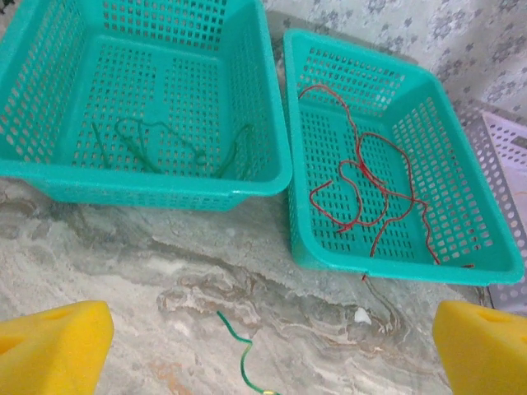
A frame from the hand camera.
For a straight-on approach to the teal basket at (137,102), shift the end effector 18 centimeters left and 0 centimeters up.
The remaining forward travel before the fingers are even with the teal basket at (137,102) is 37 centimeters.
